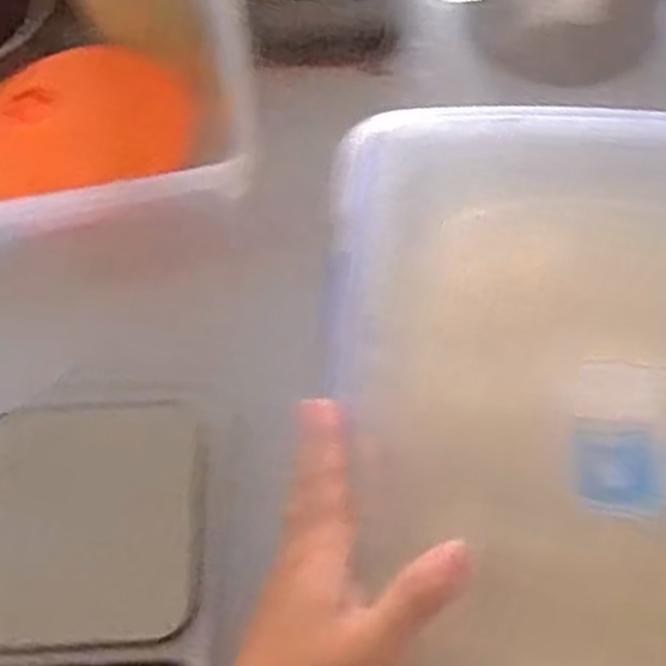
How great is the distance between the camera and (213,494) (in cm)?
50.4

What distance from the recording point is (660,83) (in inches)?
26.06

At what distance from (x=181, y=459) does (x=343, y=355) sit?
144 millimetres

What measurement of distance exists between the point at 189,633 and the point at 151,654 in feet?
0.075

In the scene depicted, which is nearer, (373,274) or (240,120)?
(373,274)

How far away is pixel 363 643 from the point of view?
13.60 inches

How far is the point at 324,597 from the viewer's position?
1.180 ft

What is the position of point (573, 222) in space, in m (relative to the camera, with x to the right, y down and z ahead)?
(0.124, -0.058, 0.470)

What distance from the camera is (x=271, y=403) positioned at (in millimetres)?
505

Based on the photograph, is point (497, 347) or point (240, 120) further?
point (240, 120)

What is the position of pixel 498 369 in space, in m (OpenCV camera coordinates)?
(0.080, 0.016, 0.445)

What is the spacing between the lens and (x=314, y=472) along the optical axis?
0.406 m

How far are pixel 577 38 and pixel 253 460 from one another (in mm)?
390

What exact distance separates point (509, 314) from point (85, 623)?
0.895 feet

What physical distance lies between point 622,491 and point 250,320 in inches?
8.38

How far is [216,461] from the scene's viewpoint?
507mm

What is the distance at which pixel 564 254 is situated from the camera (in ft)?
1.527

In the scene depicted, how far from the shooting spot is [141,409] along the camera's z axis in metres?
0.539

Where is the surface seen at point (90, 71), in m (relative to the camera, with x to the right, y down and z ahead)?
(-0.148, -0.161, 0.562)

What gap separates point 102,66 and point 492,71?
0.936 feet

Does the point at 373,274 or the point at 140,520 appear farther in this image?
the point at 140,520
